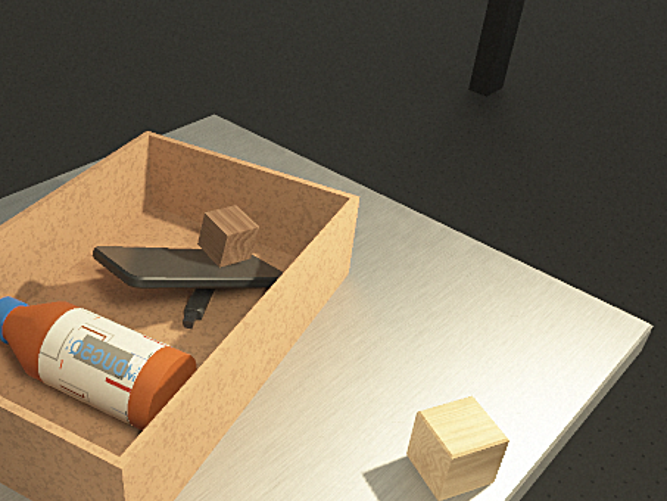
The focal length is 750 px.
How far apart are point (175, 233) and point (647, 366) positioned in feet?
4.768

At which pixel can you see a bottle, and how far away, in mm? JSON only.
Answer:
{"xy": [92, 357], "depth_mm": 443}

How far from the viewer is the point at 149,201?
66.8 cm

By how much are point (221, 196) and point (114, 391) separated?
0.240 m

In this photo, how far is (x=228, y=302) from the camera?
0.575 metres

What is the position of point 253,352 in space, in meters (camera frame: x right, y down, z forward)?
(-0.051, 0.065, 0.474)

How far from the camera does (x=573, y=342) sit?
0.586 metres

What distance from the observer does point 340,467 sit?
463 millimetres

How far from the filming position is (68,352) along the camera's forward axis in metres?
0.447

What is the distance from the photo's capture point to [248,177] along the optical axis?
612 mm

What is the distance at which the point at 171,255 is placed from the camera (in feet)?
1.810

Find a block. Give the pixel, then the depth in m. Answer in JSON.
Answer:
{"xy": [457, 447], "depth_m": 0.433}

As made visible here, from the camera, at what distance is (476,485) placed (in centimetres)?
45.8

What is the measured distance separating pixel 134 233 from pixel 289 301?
0.199 meters

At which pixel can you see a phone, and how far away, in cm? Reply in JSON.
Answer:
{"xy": [181, 268], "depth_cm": 52.6}

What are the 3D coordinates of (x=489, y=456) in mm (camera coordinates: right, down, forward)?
(90, 120, 444)
